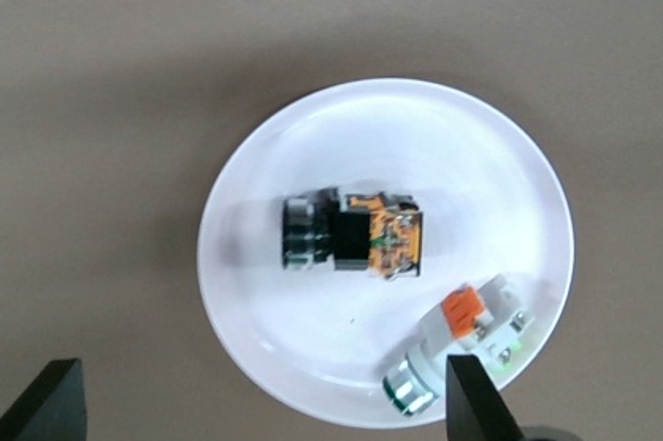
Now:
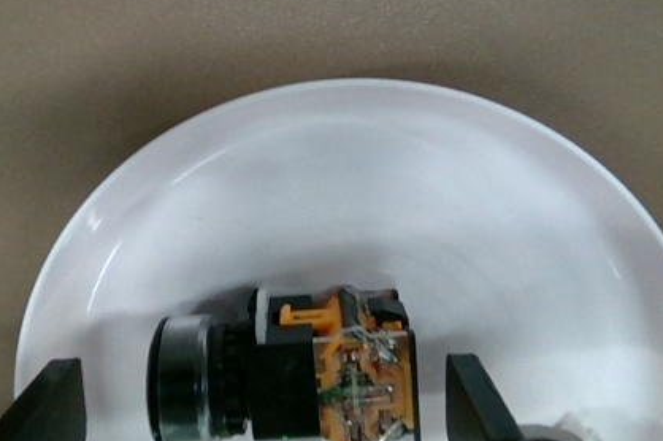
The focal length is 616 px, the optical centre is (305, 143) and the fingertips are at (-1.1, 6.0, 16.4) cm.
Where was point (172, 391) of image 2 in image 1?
[294, 235]
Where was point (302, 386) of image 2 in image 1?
[362, 235]
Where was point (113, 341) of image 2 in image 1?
[250, 213]
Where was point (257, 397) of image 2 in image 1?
[339, 240]
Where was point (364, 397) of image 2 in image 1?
[393, 244]
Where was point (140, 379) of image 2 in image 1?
[269, 231]
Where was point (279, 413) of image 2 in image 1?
[350, 249]
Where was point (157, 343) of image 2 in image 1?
[286, 211]
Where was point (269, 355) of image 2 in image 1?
[346, 218]
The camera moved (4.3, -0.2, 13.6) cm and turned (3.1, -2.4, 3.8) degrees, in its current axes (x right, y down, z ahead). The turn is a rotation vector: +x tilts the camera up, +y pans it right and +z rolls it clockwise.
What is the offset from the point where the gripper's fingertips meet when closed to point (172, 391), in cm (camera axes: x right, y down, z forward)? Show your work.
In image 1: (294, 235)
Lens distortion: small
With the camera's turn undone = (294, 235) rotated by (-3.1, 2.4, -3.8) degrees = (327, 269)
Shift in x = 327 - 172 = 155 px
Pixels from centre = 327 - 305 = 22 px
Depth = (focal length * move right - pixels from centre * move ahead) / shift = (616 * 4.3 - 22 * 13.6) / 155 = (2648.8 - 299.2) / 155 = 2349.6 / 155 = 15.2 cm
Right of the camera = (x - centre x) * depth / focal length = (172 - 305) * 15.2 / 616 = -3.3 cm
Down from the camera = (y - centre y) * depth / focal length = (391 - 143) * 15.2 / 616 = 6.1 cm
From the fingertips = (right, down, depth) - fingertips = (-3.3, 6.1, 15.2) - (-1.1, 6.0, 16.4) = (-2.2, 0.1, -1.2) cm
If I closed now, would that point be between the fingertips? maybe
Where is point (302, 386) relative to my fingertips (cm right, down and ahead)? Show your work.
In image 1: (362, 235)
Lens distortion: small
With the camera's turn undone = (362, 235) rotated by (-3.1, 2.4, -3.8) degrees = (396, 265)
Shift in y = 265 - 386 = -121 px
Pixels from centre = 265 - 143 = 122 px
Depth = (focal length * move down - pixels from centre * move ahead) / shift = (616 * (-0.2) - 122 * 13.6) / (-121) = (-123.2 - 1659.2) / (-121) = -1782.4 / (-121) = 14.7 cm
Right of the camera = (x - centre x) * depth / focal length = (302 - 305) * 14.7 / 616 = -0.1 cm
Down from the camera = (y - centre y) * depth / focal length = (386 - 143) * 14.7 / 616 = 5.8 cm
From the fingertips = (right, down, depth) - fingertips = (-0.1, 5.8, 14.7) - (-1.1, 6.0, 16.4) = (1.0, -0.2, -1.7) cm
If I closed now, would that point be between the fingertips? yes
